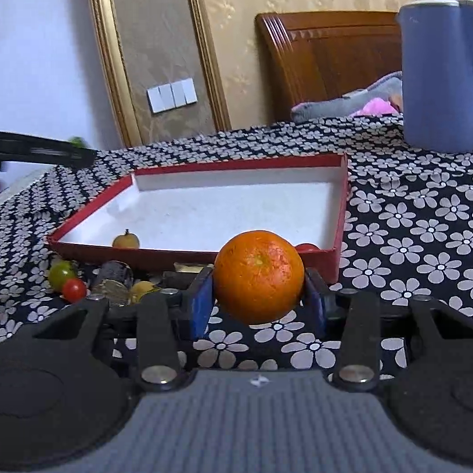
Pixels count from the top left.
In which direction, right or left, would the small red tomato @ [74, 289] travel across the frame if it were taken away from the middle?
A: right
B: left
B: left

Suppose a depth sensor read the small red tomato @ [74, 289] as exactly as far away as the round orange citrus fruit @ [259, 283], and the reading for the round orange citrus fruit @ [259, 283] was accurate. Was the reading for the small red tomato @ [74, 289] too high or too low?
A: too low
B: too high
A: too low

Which side of the small red tomato @ [74, 289], right or left from the camera's view, is farther from the round orange citrus fruit @ [259, 283] for a hand to reach in?
A: left
B: right
A: left

If this photo were placed immediately to the left of another photo, would the flowered black-and-white cloth @ [463, 255] be closer to the join than to this photo's outer edge?
A: no
B: yes
B: yes

